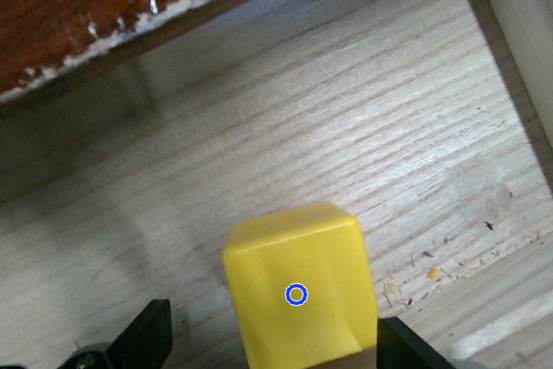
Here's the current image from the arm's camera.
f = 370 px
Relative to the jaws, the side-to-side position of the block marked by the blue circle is 7 millimeters right.
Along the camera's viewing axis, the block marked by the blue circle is 129 millimeters out.
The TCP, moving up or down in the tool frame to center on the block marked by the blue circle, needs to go 23 millimeters up.
